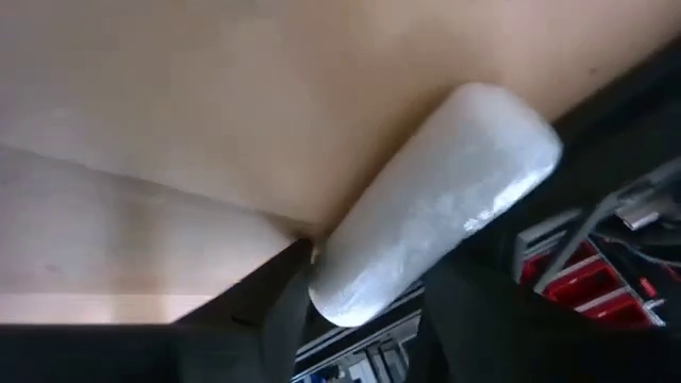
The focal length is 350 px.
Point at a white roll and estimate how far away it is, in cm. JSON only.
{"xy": [432, 202], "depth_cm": 7.2}
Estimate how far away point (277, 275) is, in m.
0.078
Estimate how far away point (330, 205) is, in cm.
8.5
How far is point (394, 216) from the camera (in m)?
0.077
